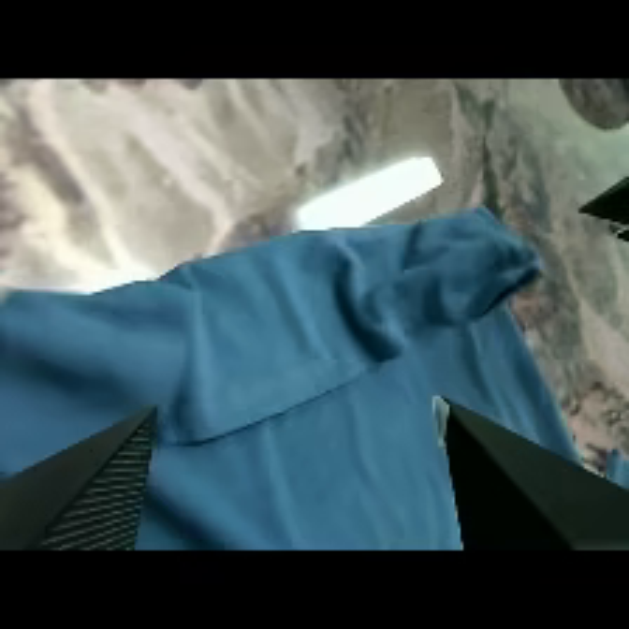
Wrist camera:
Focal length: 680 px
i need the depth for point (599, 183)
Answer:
27.4 inches
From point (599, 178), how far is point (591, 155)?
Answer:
1.0 inches
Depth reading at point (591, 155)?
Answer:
27.8 inches
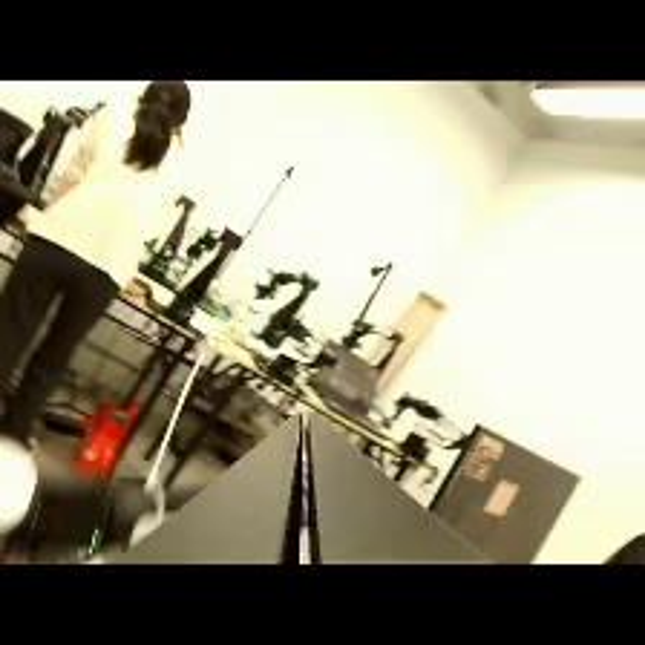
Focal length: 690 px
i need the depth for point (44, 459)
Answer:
115.3 inches
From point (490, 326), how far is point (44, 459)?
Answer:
119.4 inches
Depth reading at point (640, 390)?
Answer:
143.3 inches
